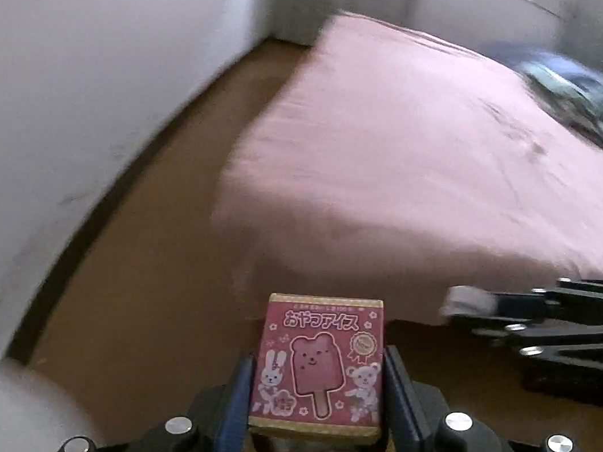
The estimated width of the pink box is 0.040 metres.
By my estimate, the pink box is 0.106 metres from the camera.
